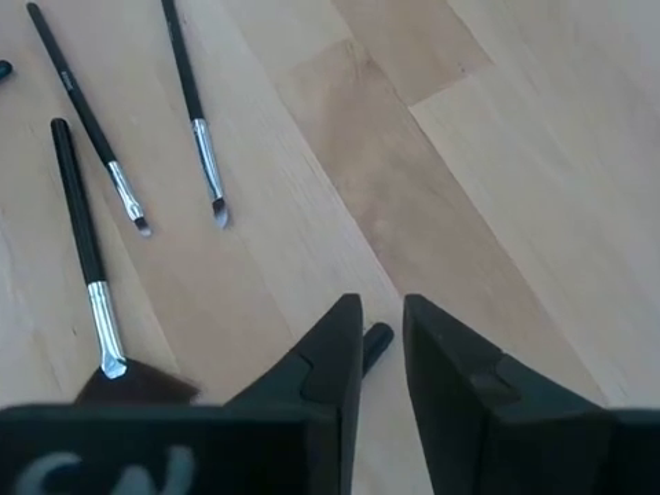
The three-part move needed to put the fingertips on the thin dark brush handle located at [70, 171] is 5 inches to the left, 1 inch up and 4 inches forward.
